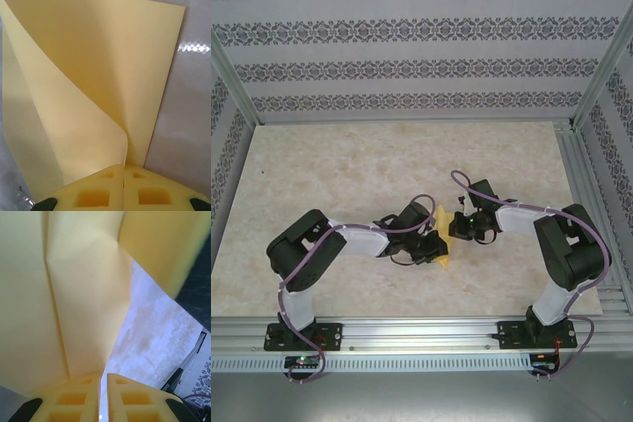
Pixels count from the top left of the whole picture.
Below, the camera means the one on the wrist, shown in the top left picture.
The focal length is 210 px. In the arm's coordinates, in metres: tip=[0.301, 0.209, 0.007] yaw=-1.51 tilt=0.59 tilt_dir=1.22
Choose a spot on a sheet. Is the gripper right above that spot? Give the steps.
Sheet: pixel (161, 60)
Going straight down, the gripper lands at: (127, 173)
Offset right in the image ≈ 0.016 m
Offset up in the image ≈ 0.050 m
Image right, in the arm's axes = (cos(yaw), sin(yaw)) = (cos(-1.51), sin(-1.51)) = (0.061, -0.998)
Image up, in the arm's axes = (-sin(yaw), cos(yaw)) = (0.998, 0.061)
Move = offset right × image right + offset up × image up = 0.016 × (0.061, -0.998) + 0.050 × (0.998, 0.061) = (0.051, -0.013) m
New position = tip + move = (0.301, 0.209) + (0.051, -0.013) = (0.352, 0.196) m
Length of the move = √(0.051² + (-0.013)²) = 0.053 m
Lined up (within 0.02 m)? 0.053 ≥ 0.02, so no
